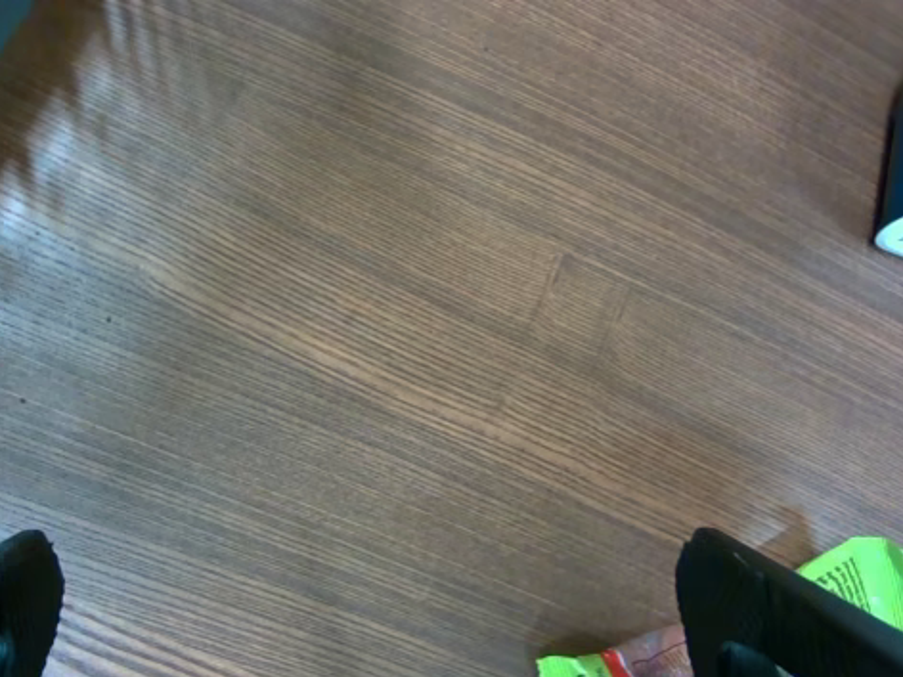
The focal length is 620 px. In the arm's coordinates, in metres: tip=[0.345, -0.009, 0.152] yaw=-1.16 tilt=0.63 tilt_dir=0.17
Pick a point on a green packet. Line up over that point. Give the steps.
Green packet: pixel (865, 572)
Going straight down, the gripper lands at: (301, 485)
Gap right in the image ≈ 0.266 m
Gap up in the image ≈ -0.041 m
Image right, in the arm's axes = (cos(yaw), sin(yaw)) = (cos(-1.16), sin(-1.16)) = (0.399, -0.917)
Image up, in the arm's axes = (-sin(yaw), cos(yaw)) = (0.917, 0.399)
Move = gap right · image right + gap up · image up = 0.266 · (0.399, -0.917) + (-0.041) · (0.917, 0.399) = (0.069, -0.260) m
Target = tip + move = (0.345, -0.009) + (0.069, -0.260) = (0.414, -0.269) m
Distance to move = √(0.069² + (-0.260)²) = 0.269 m
Already lined up (within 0.02 m)? 0.269 ≥ 0.02, so no
